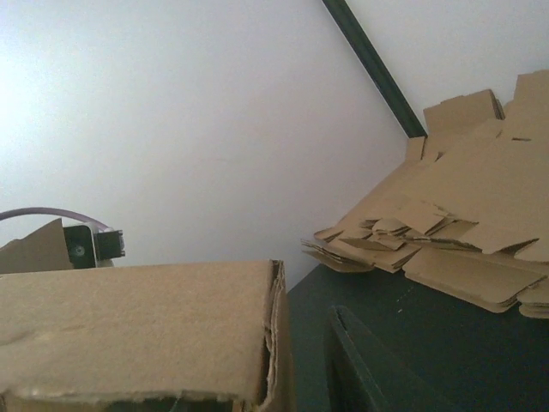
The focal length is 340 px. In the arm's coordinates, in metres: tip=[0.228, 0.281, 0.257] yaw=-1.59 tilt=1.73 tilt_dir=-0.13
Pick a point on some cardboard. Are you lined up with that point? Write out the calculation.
Cardboard: pixel (218, 330)
Where the gripper would land if it went straight down: (280, 323)
Gap right in the picture ≈ -0.005 m
Gap up in the picture ≈ -0.020 m
Picture right, in the arm's axes = (cos(yaw), sin(yaw)) = (cos(-1.59), sin(-1.59)) = (-0.019, -1.000)
Picture up, in the arm's axes = (-sin(yaw), cos(yaw)) = (1.000, -0.019)
Move = gap right × picture right + gap up × picture up = -0.005 × (-0.019, -1.000) + (-0.020) × (1.000, -0.019) = (-0.020, 0.005) m
Target = tip + move = (0.228, 0.281) + (-0.020, 0.005) = (0.208, 0.286) m
Distance to move = √((-0.020)² + 0.005²) = 0.021 m
Lined up (within 0.02 m)? 0.021 ≥ 0.02, so no
